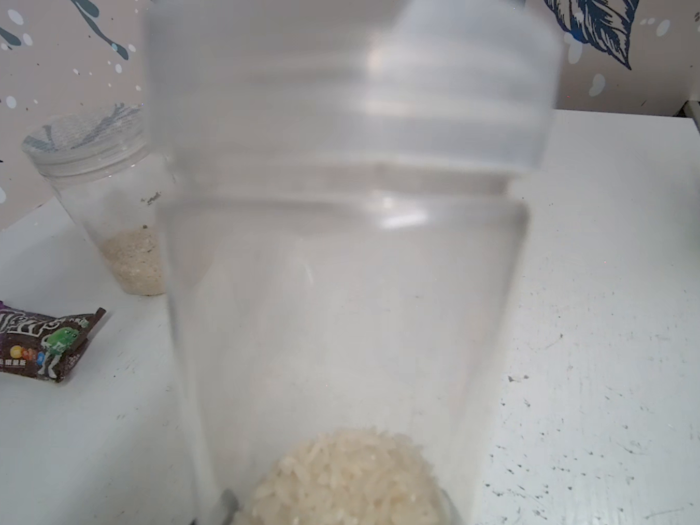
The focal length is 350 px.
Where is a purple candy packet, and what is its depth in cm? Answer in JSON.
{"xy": [6, 340], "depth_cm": 26.0}
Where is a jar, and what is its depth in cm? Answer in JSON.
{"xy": [88, 152], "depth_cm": 22.3}
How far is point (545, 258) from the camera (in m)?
0.29
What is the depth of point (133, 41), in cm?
53.5
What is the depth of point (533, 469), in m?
0.19
